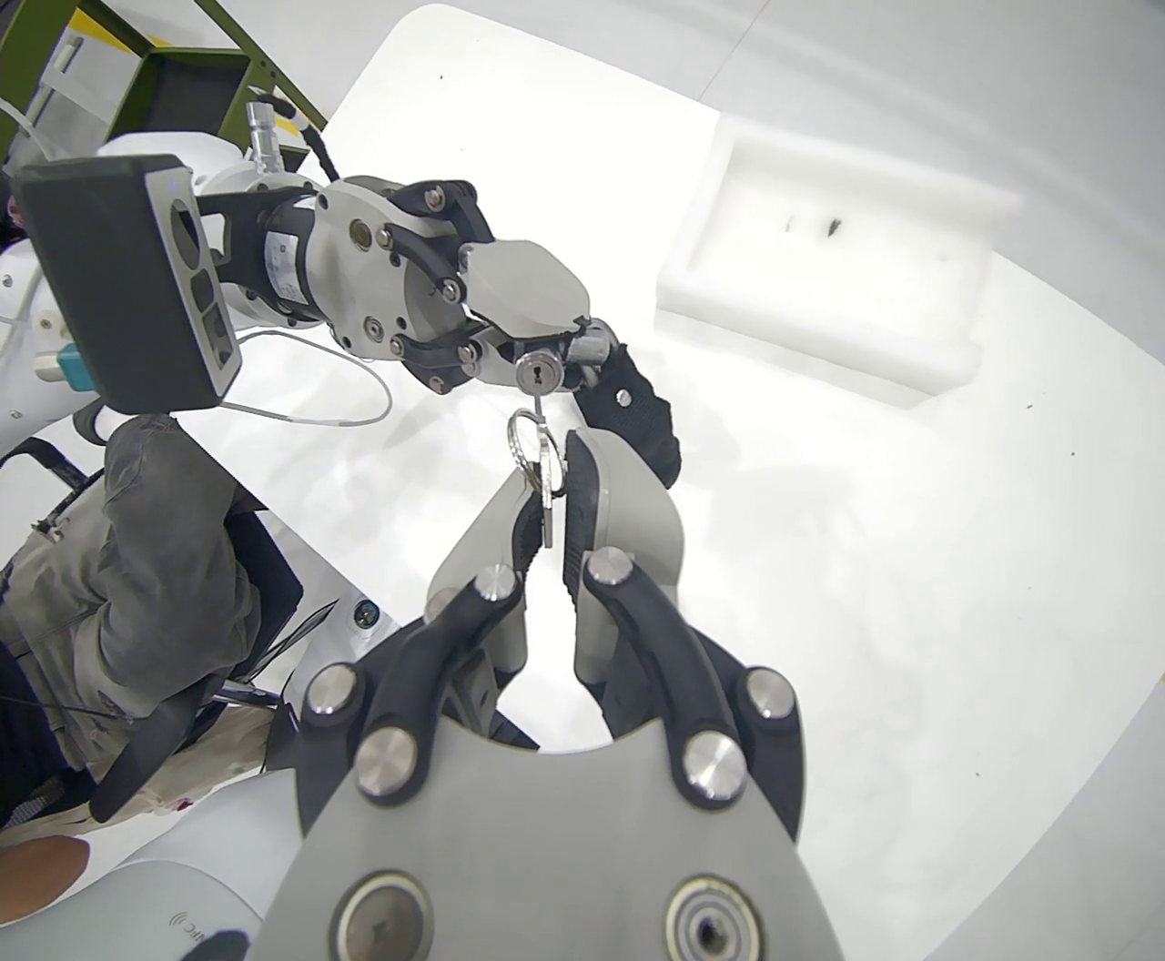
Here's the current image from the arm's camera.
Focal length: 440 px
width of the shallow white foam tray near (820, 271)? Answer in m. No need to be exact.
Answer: It's about 0.17 meters across.
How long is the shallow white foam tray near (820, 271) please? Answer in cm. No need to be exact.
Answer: About 26 centimeters.
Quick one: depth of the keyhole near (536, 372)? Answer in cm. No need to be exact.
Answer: I'd say 18 centimeters.
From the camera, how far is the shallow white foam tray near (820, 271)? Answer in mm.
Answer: I'd estimate 367 millimeters.
